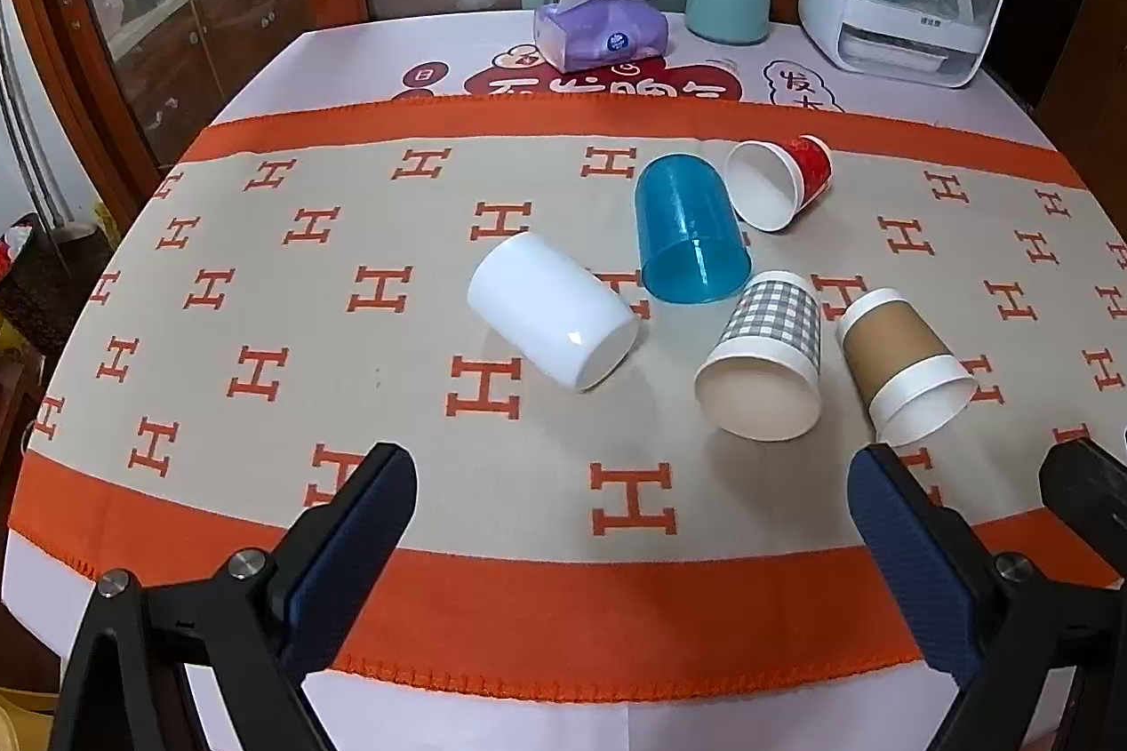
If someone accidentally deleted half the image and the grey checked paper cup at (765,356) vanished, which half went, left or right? Right.
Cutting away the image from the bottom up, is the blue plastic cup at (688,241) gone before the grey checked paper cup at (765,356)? No.
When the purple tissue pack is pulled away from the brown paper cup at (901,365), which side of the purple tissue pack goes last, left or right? Right.
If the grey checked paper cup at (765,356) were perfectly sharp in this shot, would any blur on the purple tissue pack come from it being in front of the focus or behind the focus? Behind the focus.
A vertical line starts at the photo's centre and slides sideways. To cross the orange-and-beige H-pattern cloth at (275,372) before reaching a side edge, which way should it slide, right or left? Left.
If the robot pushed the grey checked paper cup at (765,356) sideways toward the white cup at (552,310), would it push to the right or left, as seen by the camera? Left.
